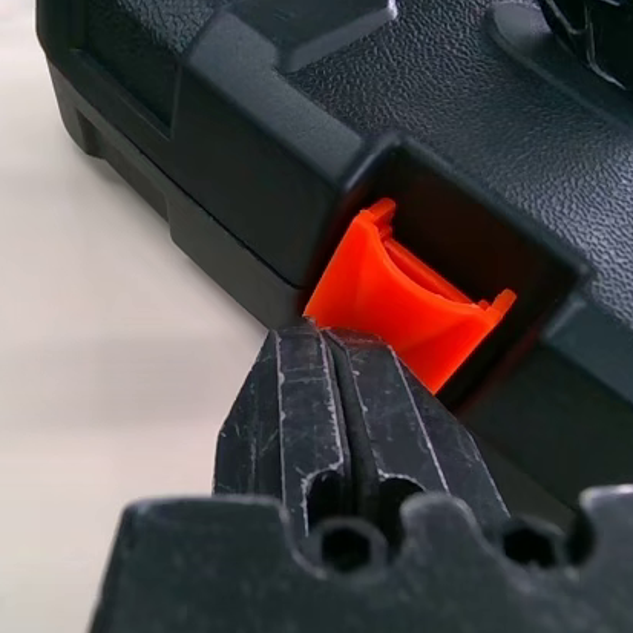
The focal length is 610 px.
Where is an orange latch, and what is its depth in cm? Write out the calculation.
Location: (374, 288)
Endpoints: (338, 250), (471, 351)
Size in pixels = sqrt((471 - 338)**2 + (351 - 250)**2) = 167 px
Physical size ~ 2.6 cm
Distance = focal length * physical size / size in pixels = 610 * 2.6 / 167 = 9.5 cm
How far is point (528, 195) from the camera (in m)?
0.094
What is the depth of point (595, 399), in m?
0.085
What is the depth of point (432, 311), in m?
0.091
